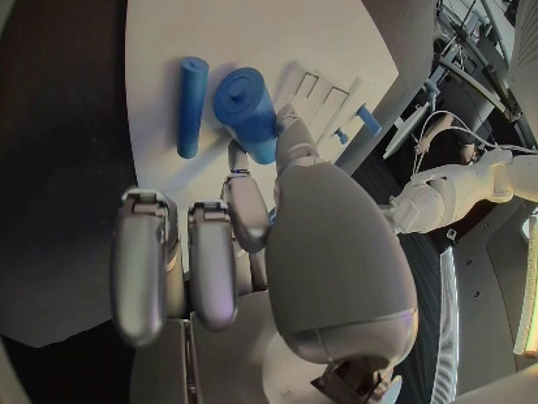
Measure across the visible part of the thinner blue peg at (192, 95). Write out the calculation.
Actual size ≈ 5.4 cm
Endpoints: (190, 158), (194, 58)
Apparent size = √((194 - 190)² + (158 - 58)²) = 100 px
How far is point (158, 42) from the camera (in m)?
0.06
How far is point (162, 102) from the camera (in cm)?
8.6
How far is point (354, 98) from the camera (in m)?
0.22
